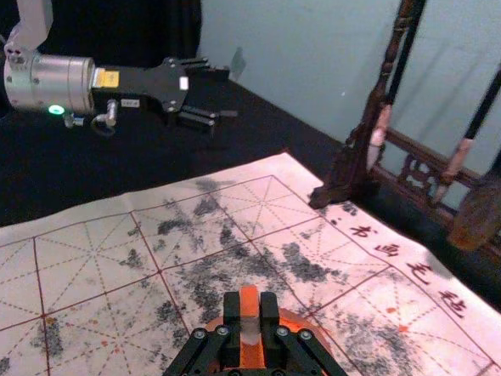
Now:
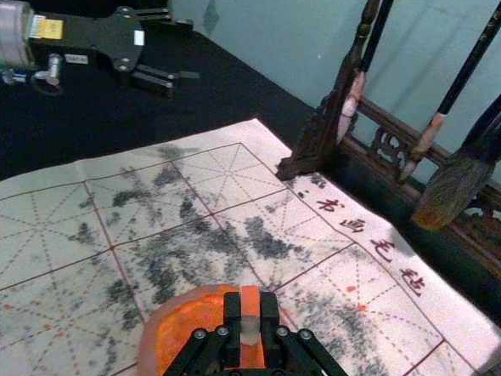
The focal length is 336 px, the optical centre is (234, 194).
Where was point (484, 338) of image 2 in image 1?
out of view
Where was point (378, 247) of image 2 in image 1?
[414, 270]
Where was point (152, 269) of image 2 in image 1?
[197, 291]
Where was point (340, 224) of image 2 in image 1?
[375, 248]
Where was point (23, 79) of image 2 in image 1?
[81, 123]
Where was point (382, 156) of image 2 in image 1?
[412, 182]
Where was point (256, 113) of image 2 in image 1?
[285, 148]
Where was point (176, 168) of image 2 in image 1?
[213, 199]
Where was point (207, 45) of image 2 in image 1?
[235, 88]
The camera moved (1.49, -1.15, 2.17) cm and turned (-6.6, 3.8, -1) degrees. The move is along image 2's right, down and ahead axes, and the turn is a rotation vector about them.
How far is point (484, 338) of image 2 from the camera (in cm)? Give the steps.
In image 1: out of view, so can't triangulate
Depth ~ 25.8 cm
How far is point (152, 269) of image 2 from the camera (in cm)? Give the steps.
In image 1: (197, 291)
Lens distortion: small
Without the rotation = (197, 291) rotated by (6.6, -3.8, 1) degrees = (174, 250)
Parallax in x = 174 - 152 = 22 px
Pixels from centre = 174 - 234 = -60 px
Depth = (focal length * move right - pixels from centre * move ahead) / parallax = (336 * 1.49 - (-60) * 2.17) / 22 = (500.64 - (-130.2)) / 22 = 630.84 / 22 = 28.7 cm
